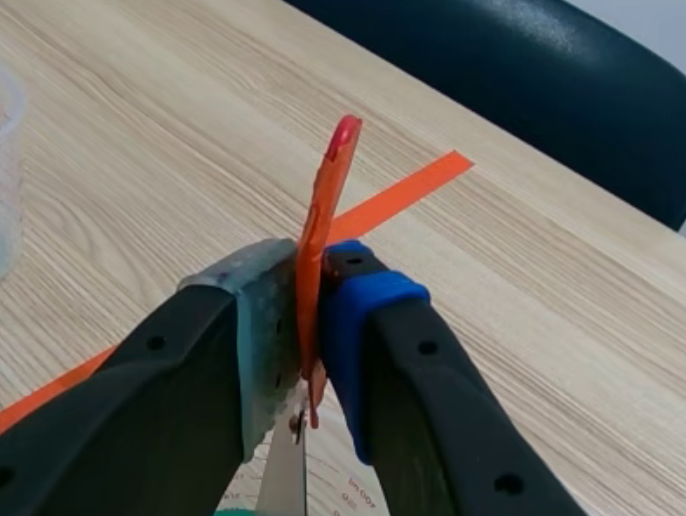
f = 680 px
Does the spot at (392, 49) appear deeper in the image than the spot at (603, 288)? Yes or no? Yes
If I'm looking through this camera, how far away is the spot at (124, 300)? 0.331 m
Please determine whether the spot at (497, 304) is closer to the camera than the spot at (192, 297). Yes or no? No
